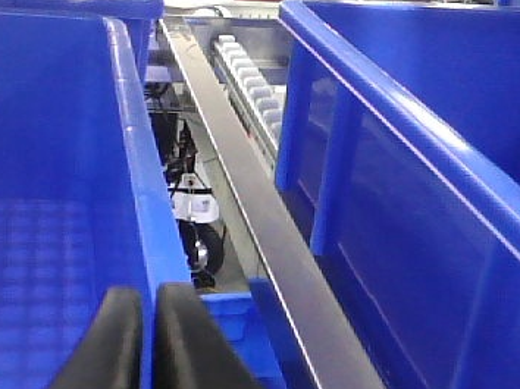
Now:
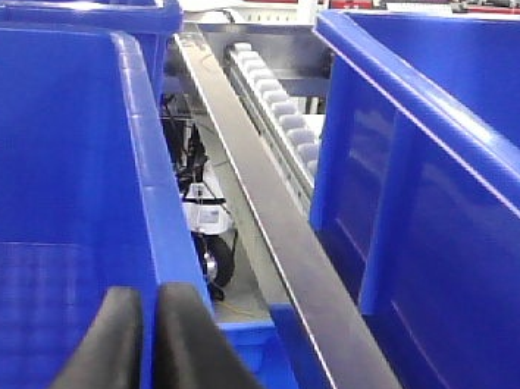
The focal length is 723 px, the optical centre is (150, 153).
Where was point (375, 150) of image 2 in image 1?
[325, 117]
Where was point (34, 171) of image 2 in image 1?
[35, 137]
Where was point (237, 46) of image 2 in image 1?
[221, 37]
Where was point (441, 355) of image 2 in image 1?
[373, 282]
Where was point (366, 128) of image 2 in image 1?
[319, 99]
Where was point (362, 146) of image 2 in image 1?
[316, 115]
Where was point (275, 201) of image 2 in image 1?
[244, 165]
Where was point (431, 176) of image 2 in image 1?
[365, 134]
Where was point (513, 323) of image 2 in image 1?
[420, 244]
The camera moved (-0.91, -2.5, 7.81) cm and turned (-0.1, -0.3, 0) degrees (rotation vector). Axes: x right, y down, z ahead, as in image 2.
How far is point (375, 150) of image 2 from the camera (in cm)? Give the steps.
In image 1: (325, 117)
Lens distortion: small
Corrected for the turn = (325, 117) rotated by (0.1, 0.3, 0) degrees = (329, 116)
Disparity in x = 329 − 375 = -46 px
Pixels from centre = 329 − 150 = 179 px
Depth = (focal length × move right − pixels from centre × move ahead) / disparity = (723 × (-0.91) − 179 × 7.81) / (-46) = (-657.93 − 1397.99) / (-46) = -2055.92 / (-46) = 44.7 cm
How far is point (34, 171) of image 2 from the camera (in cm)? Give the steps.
In image 1: (35, 137)
Lens distortion: small
Corrected for the turn = (35, 137) rotated by (0.1, 0.3, 0) degrees = (39, 136)
Disparity in y = 136 − 171 = -35 px
Pixels from centre = 136 − 153 = -17 px
Depth = (focal length × move down − pixels from centre × move ahead) / disparity = (723 × (-2.5) − (-17) × 7.81) / (-35) = (-1807.5 − (-132.77)) / (-35) = -1674.73 / (-35) = 47.8 cm
